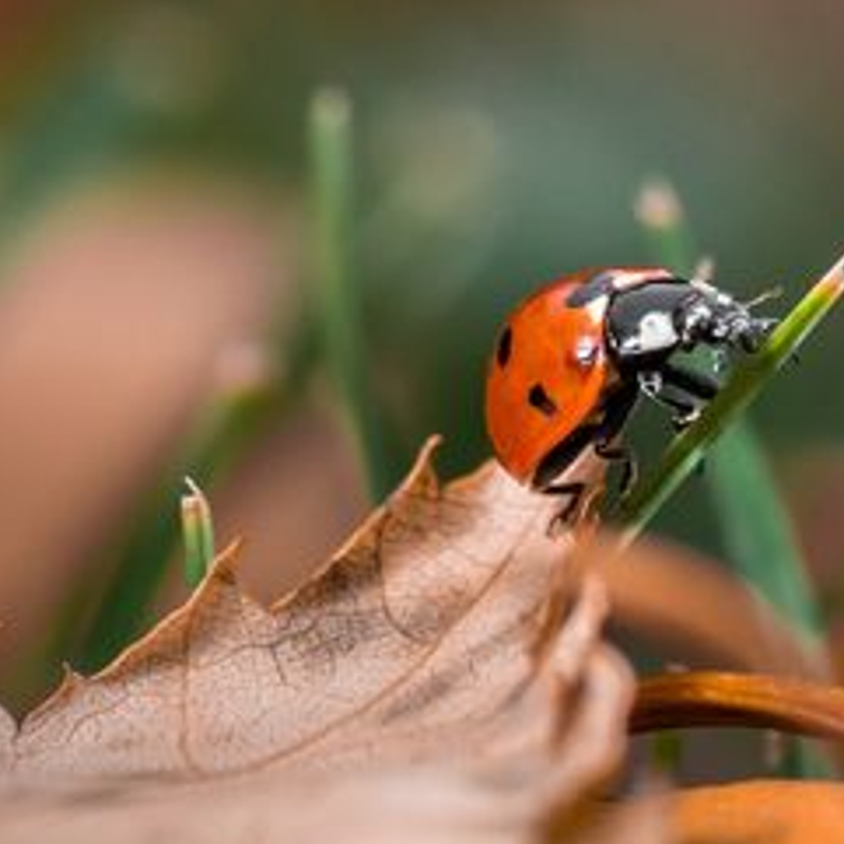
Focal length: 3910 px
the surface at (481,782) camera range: 7.3 centimeters
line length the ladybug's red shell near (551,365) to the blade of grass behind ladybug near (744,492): 0.7 centimeters
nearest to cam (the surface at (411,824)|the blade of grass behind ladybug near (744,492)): the surface at (411,824)
